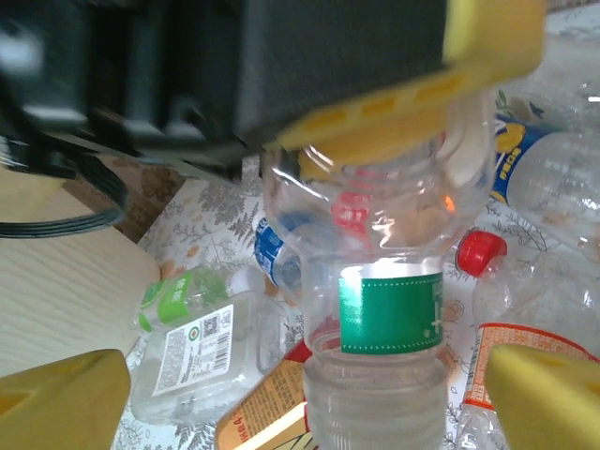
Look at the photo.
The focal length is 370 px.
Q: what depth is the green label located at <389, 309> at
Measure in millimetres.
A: 94 mm
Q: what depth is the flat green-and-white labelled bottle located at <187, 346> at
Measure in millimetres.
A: 318 mm
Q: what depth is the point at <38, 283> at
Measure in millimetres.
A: 370 mm
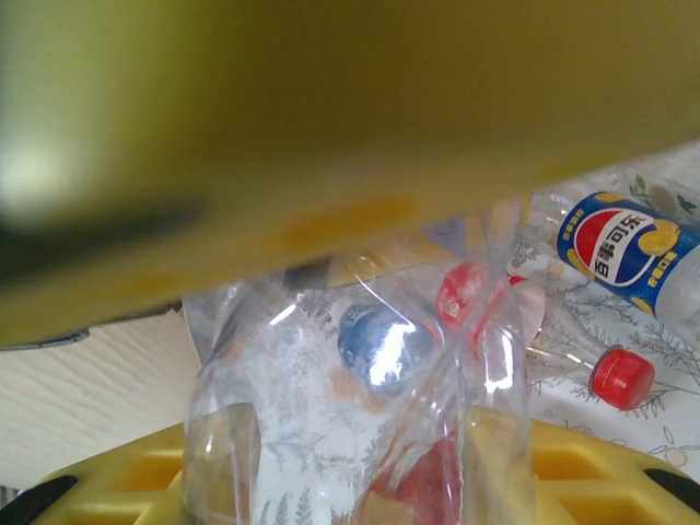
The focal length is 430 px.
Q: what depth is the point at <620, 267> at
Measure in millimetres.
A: 252 mm
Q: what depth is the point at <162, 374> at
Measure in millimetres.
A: 433 mm
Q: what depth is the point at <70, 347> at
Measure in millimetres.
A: 362 mm
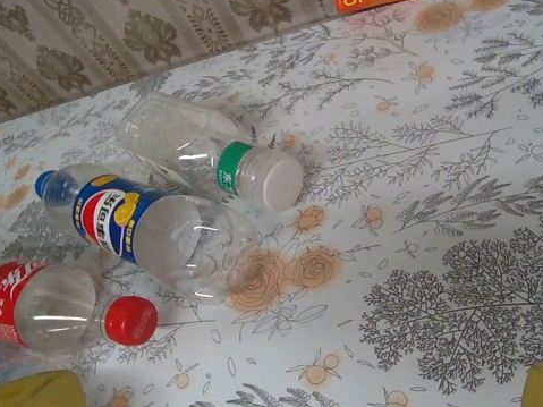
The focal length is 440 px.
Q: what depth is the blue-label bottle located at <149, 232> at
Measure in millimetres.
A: 278 mm
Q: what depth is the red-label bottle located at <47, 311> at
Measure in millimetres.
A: 294 mm
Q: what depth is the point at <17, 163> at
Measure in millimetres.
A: 534 mm
